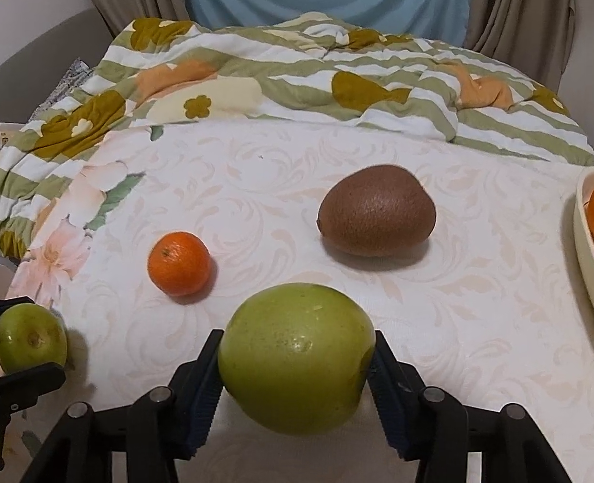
The distance between the camera and the rumpled striped floral quilt located at (x=294, y=76) comes out to 616 mm.
The camera is separated from the mandarin located at (x=179, y=262) by 142 mm.
Seen from the camera, the brown kiwi located at (x=377, y=217) lies at a depth of 138 mm.
The bigger green apple located at (x=296, y=353) sits 76 mm from the camera.
Looking through the camera, the surface at (x=193, y=433) is about 62 mm away.
Between the surface at (x=259, y=71) and the surface at (x=444, y=419), the one closer to the camera is the surface at (x=444, y=419).
From the viewpoint of this photo, the surface at (x=320, y=294) is 89 mm away.
Along the camera's viewing axis, the surface at (x=510, y=271) is 147 mm out.
